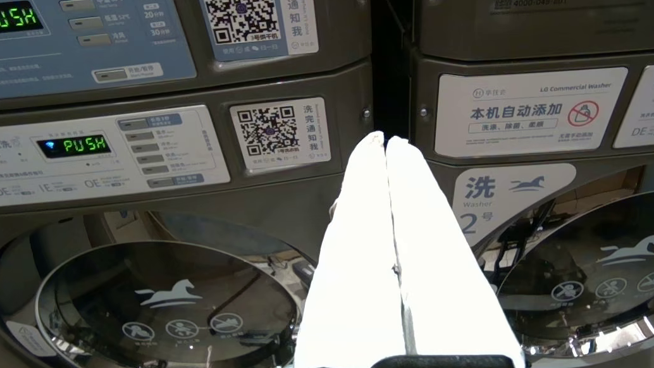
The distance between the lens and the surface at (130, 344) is 75 cm.
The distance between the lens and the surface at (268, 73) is 41 cm.
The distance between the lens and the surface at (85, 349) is 75 cm.
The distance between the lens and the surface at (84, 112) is 42 cm.
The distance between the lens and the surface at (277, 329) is 74 cm.
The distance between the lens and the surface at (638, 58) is 40 cm.
